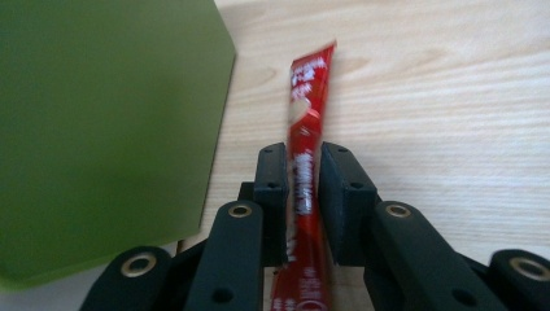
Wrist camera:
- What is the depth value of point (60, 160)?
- About 7 cm from the camera.
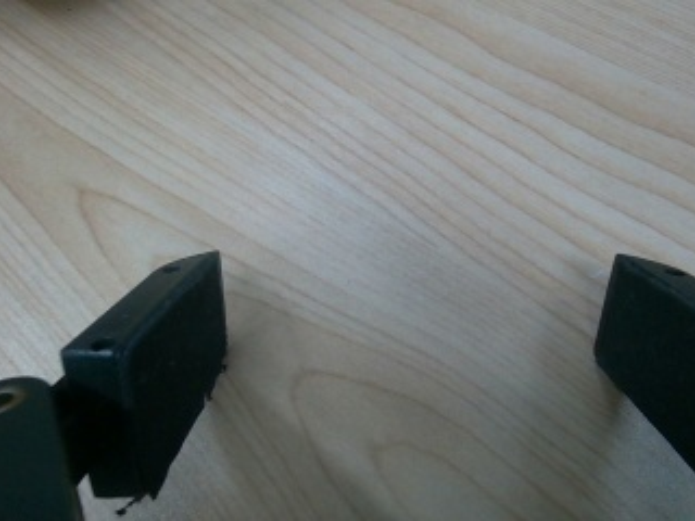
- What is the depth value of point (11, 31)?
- About 16 cm from the camera.
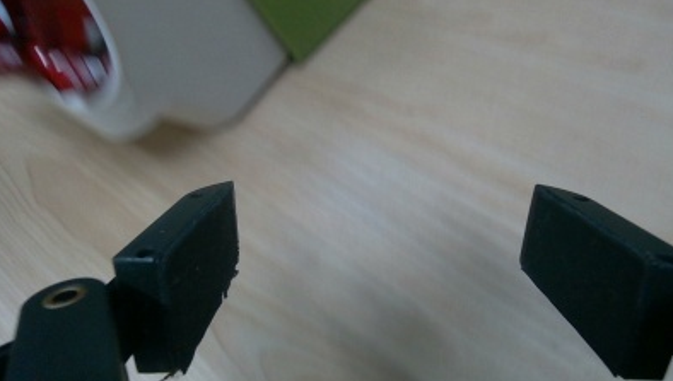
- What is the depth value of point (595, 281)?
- About 7 cm from the camera.
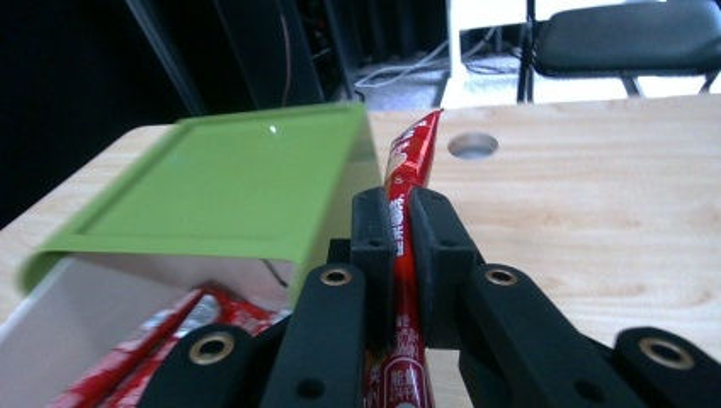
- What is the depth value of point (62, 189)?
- About 50 cm from the camera.
